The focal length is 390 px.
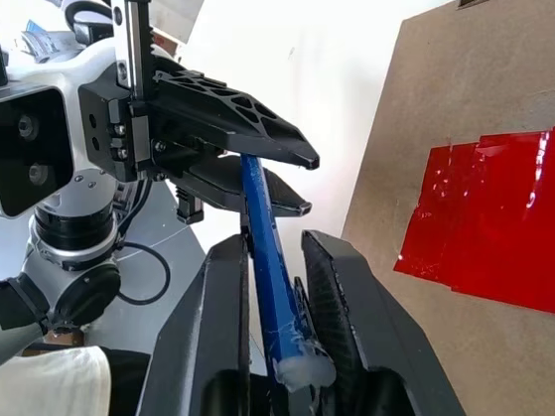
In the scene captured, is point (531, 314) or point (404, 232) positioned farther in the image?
point (404, 232)

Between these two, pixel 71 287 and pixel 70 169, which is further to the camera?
pixel 71 287

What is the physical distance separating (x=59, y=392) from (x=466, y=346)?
0.829 meters

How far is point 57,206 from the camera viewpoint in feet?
0.785

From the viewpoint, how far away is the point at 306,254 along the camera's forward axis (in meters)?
0.092

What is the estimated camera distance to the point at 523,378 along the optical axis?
0.102 metres

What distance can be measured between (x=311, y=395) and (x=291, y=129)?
9.8cm

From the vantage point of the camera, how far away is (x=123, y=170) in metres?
0.160

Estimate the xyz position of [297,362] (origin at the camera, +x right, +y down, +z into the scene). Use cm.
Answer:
(0.3, 2.6, 6.5)

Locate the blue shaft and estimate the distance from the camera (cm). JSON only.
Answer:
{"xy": [259, 224], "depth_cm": 10.1}

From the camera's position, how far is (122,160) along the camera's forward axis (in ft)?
0.522

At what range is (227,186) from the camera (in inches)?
5.91

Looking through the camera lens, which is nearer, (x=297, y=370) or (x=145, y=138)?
(x=297, y=370)

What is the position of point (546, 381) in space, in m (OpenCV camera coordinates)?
(0.066, 0.043, 0.098)

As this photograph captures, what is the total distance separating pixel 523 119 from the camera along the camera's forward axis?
118 millimetres

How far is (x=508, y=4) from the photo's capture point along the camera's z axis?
0.438ft

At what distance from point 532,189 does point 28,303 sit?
0.311 meters

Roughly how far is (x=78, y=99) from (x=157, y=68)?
0.114 ft

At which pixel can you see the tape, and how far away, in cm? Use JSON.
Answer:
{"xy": [501, 214], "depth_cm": 11.5}
